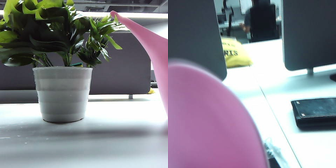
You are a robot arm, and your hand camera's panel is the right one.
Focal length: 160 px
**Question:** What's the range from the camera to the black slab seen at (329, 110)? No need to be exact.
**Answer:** The depth is 0.33 m.

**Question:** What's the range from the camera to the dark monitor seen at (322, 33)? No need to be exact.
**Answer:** The depth is 0.52 m.

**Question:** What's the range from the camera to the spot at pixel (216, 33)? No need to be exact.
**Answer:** The depth is 0.47 m.

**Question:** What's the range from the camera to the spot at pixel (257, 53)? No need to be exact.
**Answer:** The depth is 0.94 m.

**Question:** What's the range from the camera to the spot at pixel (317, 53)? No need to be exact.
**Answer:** The depth is 0.54 m.

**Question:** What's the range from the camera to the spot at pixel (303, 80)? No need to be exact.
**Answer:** The depth is 0.54 m.

